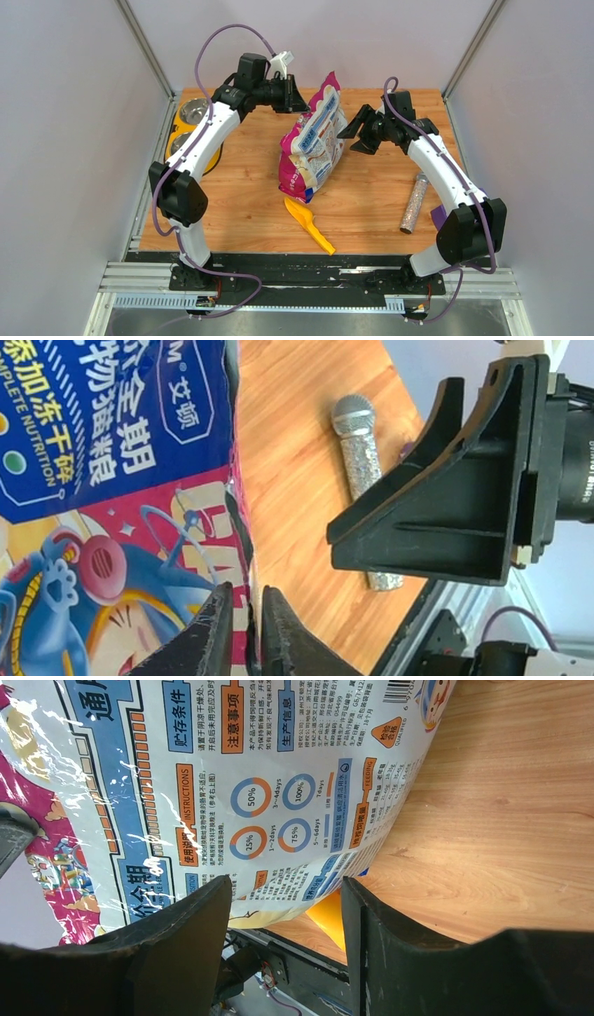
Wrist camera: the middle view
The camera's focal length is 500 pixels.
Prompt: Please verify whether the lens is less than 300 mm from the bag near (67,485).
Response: Yes

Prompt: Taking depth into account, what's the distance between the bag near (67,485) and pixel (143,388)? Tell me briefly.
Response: Approximately 71 mm.

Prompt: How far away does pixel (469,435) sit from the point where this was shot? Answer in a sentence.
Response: It's about 228 mm away.

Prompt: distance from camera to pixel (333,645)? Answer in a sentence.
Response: Its depth is about 557 mm.

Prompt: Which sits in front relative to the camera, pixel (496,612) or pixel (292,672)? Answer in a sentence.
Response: I'd say pixel (292,672).

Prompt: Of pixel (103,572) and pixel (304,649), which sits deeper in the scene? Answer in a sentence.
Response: Pixel (103,572) is farther.

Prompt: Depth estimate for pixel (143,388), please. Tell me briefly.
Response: About 198 mm from the camera.

